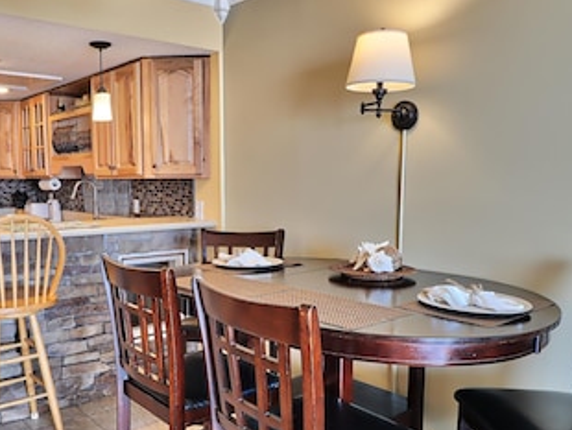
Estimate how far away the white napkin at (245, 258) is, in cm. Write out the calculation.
Opposite edges: (228, 258), (269, 258)
Physical size: about 16.8 cm
Size in the image = 269 - 228 = 41 px
Focal length: about 560 px
Depth = focal length * physical size / size in the image = 560 * 16.8 / 41 = 229.5 cm
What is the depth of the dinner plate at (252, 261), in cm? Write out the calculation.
Opposite edges: (212, 260), (283, 263)
Physical size: about 29.3 cm
Size in the image = sqrt((283 - 212)^2 + (263 - 260)^2) = 71 px
Depth = focal length * physical size / size in the image = 560 * 29.3 / 71 = 231.1 cm
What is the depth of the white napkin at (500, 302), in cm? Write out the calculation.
Opposite edges: (471, 297), (530, 310)
Physical size: about 16.6 cm
Size in the image = sqrt((530 - 471)^2 + (310 - 297)^2) = 60 px
Depth = focal length * physical size / size in the image = 560 * 16.6 / 60 = 154.9 cm
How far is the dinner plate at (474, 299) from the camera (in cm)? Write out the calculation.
Opposite edges: (419, 292), (531, 310)
Physical size: about 31.1 cm
Size in the image = sqrt((531 - 419)^2 + (310 - 292)^2) = 113 px
Depth = focal length * physical size / size in the image = 560 * 31.1 / 113 = 154.1 cm
